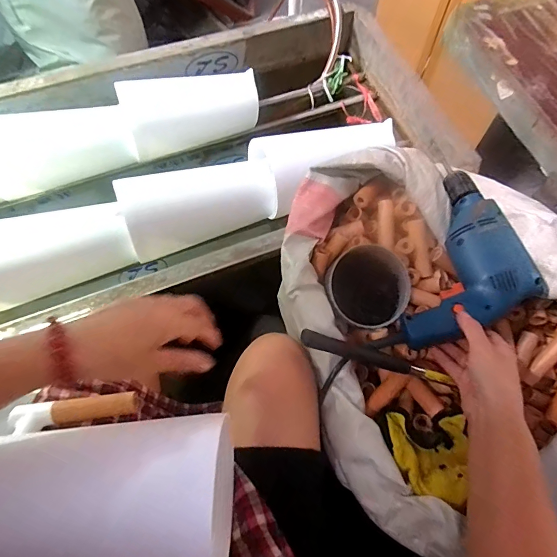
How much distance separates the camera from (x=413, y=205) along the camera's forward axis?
21.17 inches

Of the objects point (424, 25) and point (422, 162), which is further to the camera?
point (424, 25)

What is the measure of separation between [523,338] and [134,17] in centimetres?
132.4

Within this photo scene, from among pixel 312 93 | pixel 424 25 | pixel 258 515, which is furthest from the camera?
pixel 424 25

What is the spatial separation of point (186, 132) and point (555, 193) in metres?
0.59

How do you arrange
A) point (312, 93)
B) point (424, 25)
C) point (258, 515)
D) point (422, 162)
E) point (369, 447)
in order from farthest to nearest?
point (424, 25) → point (312, 93) → point (422, 162) → point (369, 447) → point (258, 515)

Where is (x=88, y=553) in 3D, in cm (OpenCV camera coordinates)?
(-14.1, 20.5, 29.8)

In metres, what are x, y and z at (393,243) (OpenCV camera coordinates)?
(0.161, -0.049, 0.560)

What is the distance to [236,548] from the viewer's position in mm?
372

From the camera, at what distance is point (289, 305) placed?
1.654 ft

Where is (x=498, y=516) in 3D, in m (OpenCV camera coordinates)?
(0.184, 0.199, 0.329)

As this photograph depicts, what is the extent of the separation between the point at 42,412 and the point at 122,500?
0.16 metres

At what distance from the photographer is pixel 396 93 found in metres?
0.78

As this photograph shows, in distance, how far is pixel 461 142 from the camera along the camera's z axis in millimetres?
720

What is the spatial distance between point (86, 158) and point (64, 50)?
1.938 feet

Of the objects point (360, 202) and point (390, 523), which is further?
point (360, 202)

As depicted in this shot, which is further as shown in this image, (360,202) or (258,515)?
(360,202)

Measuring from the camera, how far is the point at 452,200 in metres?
0.56

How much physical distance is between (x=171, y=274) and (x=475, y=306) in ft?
1.33

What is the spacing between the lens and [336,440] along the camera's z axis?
1.491 feet

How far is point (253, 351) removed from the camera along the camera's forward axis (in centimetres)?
48.1

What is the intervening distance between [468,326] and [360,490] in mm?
215

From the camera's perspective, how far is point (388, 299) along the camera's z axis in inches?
21.25
